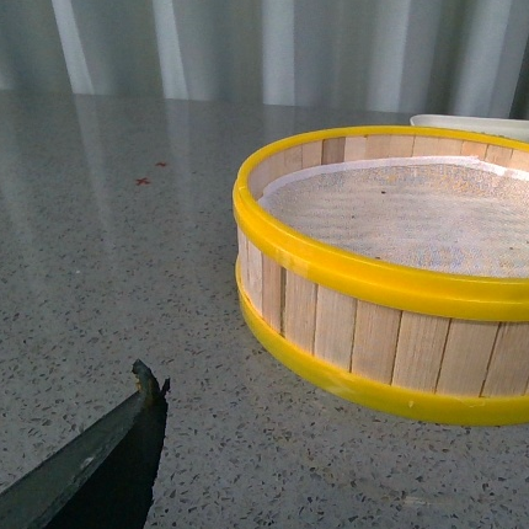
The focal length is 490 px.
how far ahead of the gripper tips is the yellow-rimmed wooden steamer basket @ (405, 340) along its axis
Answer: 74 mm
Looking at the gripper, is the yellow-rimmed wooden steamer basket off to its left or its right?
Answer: right
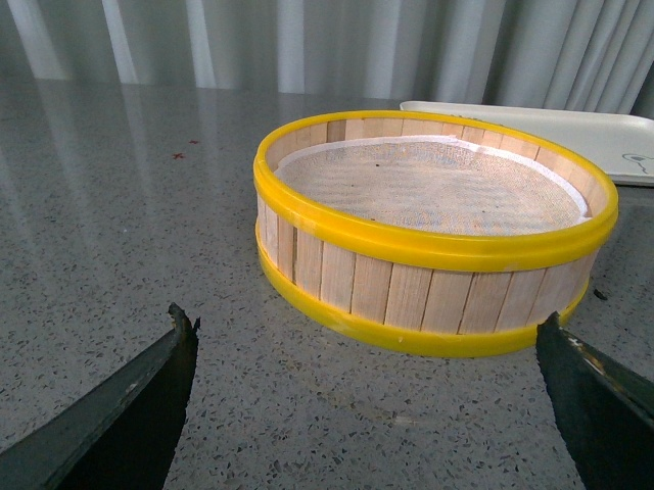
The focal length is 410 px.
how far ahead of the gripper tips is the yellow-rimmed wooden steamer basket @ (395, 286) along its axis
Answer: 75 mm
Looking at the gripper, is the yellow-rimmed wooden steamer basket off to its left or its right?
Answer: right
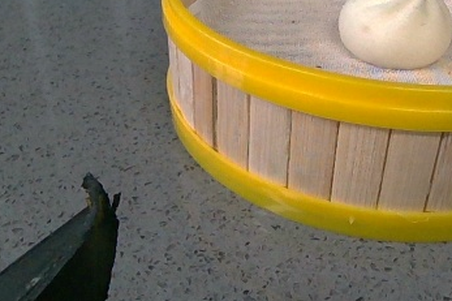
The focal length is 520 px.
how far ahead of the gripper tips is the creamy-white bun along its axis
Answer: 160 mm
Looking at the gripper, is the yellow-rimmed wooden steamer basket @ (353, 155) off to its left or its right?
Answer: right
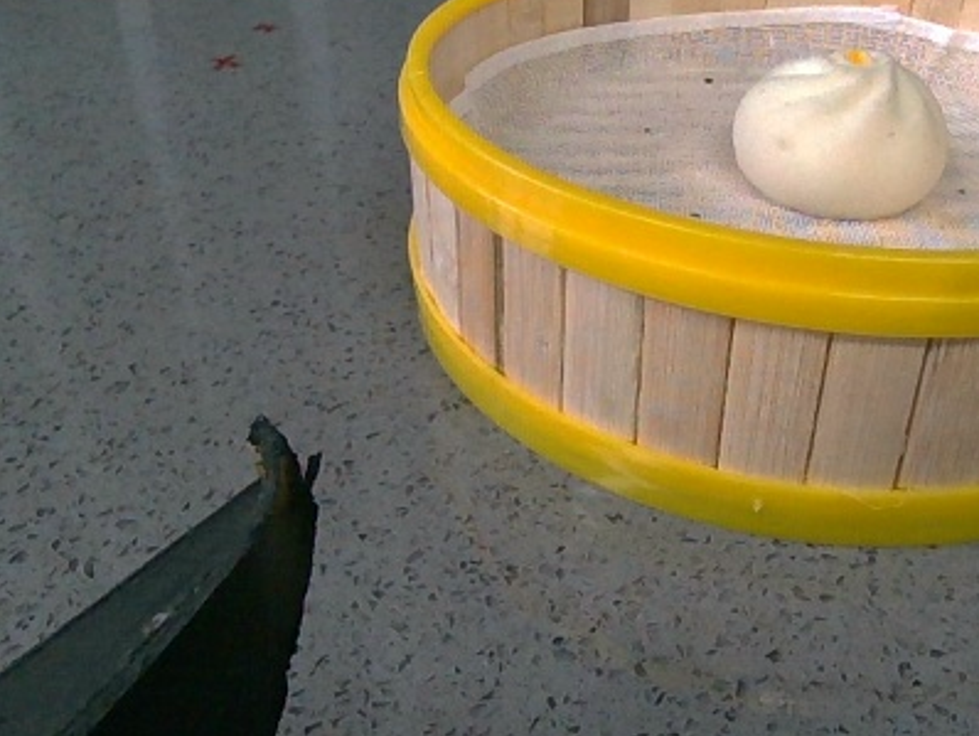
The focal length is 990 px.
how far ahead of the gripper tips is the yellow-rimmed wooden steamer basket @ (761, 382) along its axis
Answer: 73 mm
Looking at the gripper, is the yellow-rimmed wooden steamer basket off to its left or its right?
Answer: right
